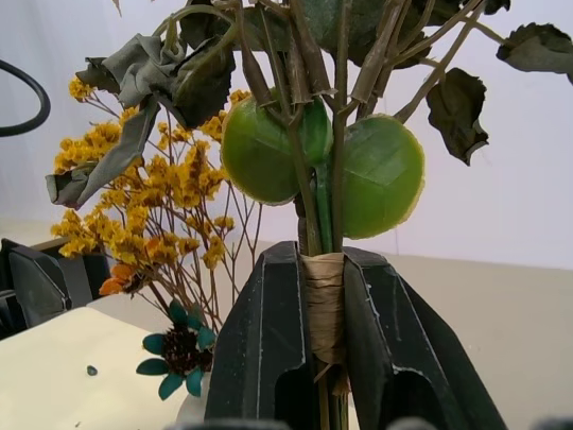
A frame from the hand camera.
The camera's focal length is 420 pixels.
Operator: The point at [543, 225] is it farther from camera than the point at [361, 23]?
a) No
b) Yes
Robot: b)
Operator: Would the point at [451, 360] be more than 3 cm from the camera in this shot?
a) No
b) Yes
Robot: b)
Operator: Measure how far the point at [384, 143] and the point at [361, 23] are from each other.
Robot: 3 cm
Operator: i need the depth for the point at [118, 144]
a) 21 cm
b) 38 cm
c) 11 cm
Robot: c)
